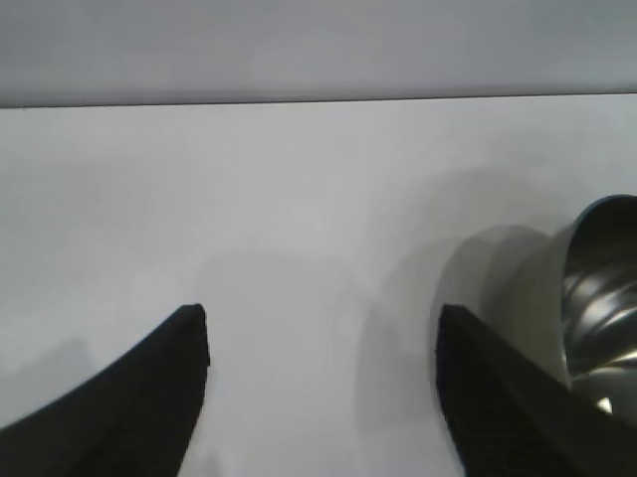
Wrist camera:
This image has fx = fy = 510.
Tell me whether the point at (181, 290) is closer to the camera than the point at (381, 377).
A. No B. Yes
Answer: B
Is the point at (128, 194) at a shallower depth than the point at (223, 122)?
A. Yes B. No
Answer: A
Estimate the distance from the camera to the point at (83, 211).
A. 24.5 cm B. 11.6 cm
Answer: A
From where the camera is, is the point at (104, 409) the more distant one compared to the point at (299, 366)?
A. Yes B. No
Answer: B
